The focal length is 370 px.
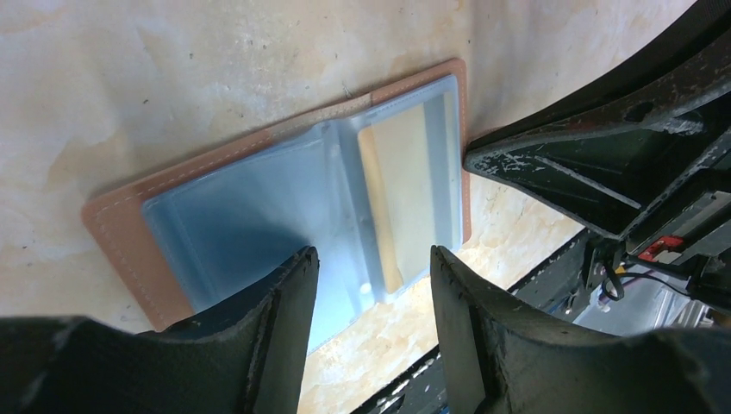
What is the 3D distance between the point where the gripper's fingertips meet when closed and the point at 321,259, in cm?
2.5

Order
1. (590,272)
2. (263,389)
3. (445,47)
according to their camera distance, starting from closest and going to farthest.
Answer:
(263,389) < (445,47) < (590,272)

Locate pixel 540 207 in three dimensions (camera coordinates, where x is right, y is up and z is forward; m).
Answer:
(0.128, 0.000, 0.280)

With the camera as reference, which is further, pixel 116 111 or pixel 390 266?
pixel 390 266

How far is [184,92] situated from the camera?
11.0 centimetres

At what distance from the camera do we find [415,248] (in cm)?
19.9

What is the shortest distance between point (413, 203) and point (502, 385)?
0.402 ft

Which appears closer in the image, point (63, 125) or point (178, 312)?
point (63, 125)

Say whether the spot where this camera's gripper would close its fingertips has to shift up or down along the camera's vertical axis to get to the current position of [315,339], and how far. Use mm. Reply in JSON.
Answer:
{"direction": "down", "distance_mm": 43}

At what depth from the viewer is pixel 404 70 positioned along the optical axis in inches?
6.21

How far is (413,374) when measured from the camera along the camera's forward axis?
0.24m

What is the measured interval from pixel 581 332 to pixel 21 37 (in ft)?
0.45

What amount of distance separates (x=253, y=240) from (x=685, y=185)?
16.1 cm

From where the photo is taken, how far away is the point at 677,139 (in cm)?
13.8

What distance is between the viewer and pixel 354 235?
0.17 m

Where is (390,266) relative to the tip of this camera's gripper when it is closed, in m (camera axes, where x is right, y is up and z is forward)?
(0.009, -0.011, 0.041)

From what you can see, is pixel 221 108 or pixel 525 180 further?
pixel 525 180

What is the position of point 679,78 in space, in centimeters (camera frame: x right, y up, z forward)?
(10.2, 4.2, 12.2)

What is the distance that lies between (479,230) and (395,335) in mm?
84

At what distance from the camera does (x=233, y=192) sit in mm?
127

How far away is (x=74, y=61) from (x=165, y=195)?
41 mm

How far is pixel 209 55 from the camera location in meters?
0.11

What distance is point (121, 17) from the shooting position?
0.10m

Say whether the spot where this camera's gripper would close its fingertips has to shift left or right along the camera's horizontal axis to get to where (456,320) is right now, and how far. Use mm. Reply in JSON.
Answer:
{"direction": "right", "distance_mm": 23}

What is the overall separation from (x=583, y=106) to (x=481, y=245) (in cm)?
11.5

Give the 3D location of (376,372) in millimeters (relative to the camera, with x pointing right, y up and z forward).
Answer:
(3, -97, 219)

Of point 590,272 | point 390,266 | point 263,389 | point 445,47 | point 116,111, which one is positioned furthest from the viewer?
point 590,272
